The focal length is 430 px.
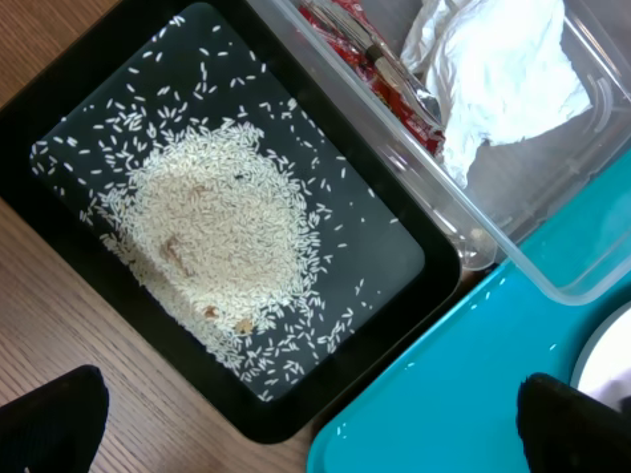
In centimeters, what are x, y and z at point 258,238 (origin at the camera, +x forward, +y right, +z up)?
(30.9, -4.1, -0.2)

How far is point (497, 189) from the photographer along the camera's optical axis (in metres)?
0.316

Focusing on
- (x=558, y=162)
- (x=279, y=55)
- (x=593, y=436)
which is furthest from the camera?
(x=558, y=162)

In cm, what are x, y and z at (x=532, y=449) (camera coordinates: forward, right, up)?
(9.0, 4.6, -4.5)

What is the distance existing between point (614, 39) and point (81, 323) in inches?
17.34

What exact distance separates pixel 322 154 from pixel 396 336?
0.459 ft

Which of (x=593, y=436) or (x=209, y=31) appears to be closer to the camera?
(x=593, y=436)

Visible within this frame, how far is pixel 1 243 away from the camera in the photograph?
299 millimetres

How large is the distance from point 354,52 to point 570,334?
0.270 m

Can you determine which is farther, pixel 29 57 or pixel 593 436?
pixel 29 57

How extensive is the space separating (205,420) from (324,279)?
5.51 inches

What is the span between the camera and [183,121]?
296mm

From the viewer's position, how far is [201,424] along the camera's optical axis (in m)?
0.323

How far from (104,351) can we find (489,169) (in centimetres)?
31.1

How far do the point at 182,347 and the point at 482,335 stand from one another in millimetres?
225

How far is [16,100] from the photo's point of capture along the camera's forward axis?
253mm

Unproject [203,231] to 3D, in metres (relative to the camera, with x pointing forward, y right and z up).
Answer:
(0.305, -0.079, 0.003)

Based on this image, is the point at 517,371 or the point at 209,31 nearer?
the point at 209,31

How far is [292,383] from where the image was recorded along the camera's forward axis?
1.063 feet

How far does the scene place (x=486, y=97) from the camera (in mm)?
286

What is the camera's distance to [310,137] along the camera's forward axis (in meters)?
0.304

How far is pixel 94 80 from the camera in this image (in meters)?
0.284

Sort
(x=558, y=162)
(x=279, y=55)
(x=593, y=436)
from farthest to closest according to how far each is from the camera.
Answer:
1. (x=558, y=162)
2. (x=279, y=55)
3. (x=593, y=436)
